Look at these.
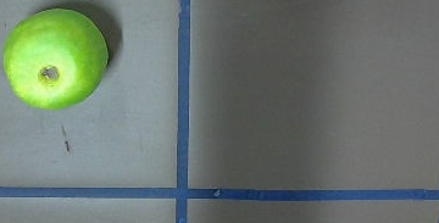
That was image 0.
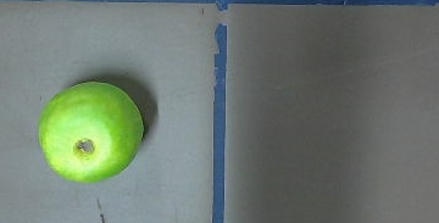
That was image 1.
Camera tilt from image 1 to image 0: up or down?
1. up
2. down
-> 2.
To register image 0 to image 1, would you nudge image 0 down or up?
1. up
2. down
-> 2.
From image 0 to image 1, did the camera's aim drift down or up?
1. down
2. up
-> 2.
